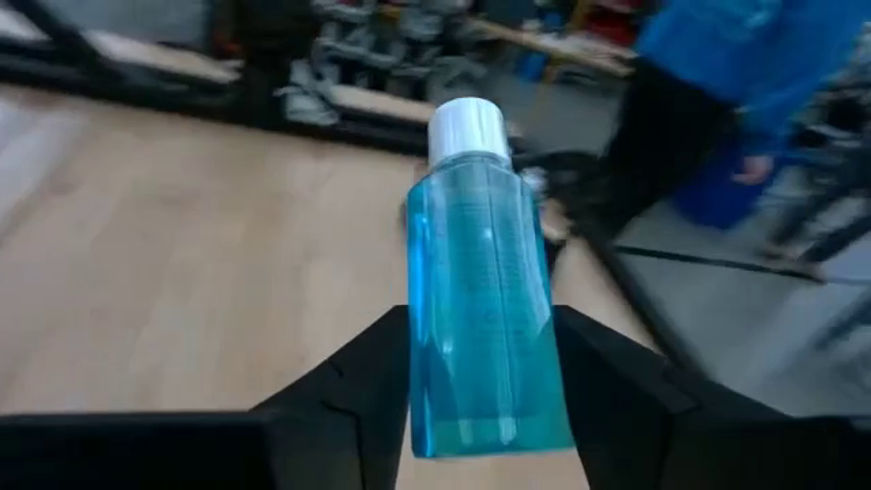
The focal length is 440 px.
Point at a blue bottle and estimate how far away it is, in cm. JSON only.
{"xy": [487, 403], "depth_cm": 8.9}
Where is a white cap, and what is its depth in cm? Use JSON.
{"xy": [467, 123], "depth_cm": 12.2}
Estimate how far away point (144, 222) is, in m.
0.327
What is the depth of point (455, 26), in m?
2.034
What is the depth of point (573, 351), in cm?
8.9
